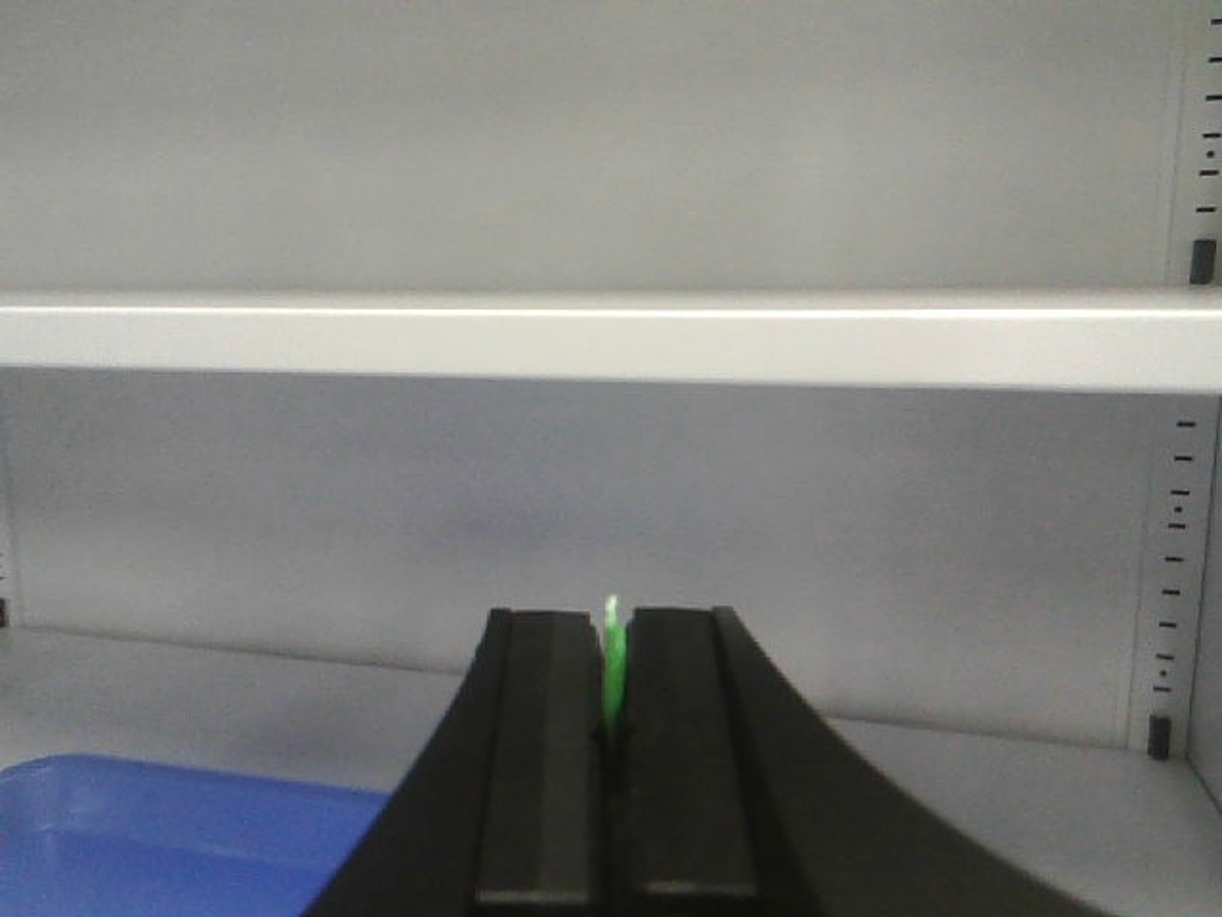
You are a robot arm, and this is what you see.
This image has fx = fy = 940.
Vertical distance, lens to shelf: 30.2 centimeters
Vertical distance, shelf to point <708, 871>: 25.6 centimeters
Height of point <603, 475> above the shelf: 14.8 centimeters
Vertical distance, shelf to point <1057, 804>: 0.0 centimeters
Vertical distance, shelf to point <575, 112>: 38.0 centimeters
